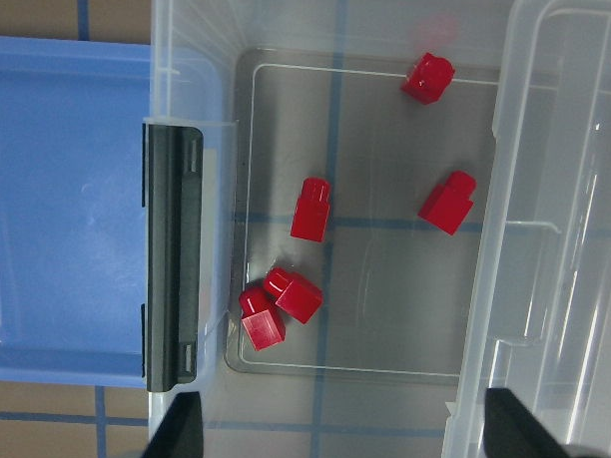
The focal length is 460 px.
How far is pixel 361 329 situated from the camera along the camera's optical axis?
1.616ft

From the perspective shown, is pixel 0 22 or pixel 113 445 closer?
pixel 0 22

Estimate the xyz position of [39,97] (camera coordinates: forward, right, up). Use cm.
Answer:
(45.0, -26.0, 12.9)

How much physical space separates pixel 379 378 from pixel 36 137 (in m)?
0.43

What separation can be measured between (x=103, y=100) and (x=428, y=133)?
322 millimetres

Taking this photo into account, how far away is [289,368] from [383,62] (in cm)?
32.9

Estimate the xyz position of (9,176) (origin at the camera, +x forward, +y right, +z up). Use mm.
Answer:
(464, -298, 53)

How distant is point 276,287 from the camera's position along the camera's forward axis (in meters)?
0.45

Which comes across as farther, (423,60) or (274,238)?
(274,238)

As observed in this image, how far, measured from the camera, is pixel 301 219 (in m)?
0.43

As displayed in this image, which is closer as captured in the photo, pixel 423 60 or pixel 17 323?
pixel 423 60

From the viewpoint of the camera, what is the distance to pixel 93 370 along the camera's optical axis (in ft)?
1.60

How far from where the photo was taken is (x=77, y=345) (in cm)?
49.9

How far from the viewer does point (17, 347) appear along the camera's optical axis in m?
0.49

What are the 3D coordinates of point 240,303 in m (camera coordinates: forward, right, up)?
(0.471, -0.067, -0.076)

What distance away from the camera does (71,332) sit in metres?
0.50

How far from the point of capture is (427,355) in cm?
49.9

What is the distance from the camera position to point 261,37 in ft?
1.38

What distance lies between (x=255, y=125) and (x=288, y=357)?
0.25 m

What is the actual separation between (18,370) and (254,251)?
277 millimetres

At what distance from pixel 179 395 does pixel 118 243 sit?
1.233ft
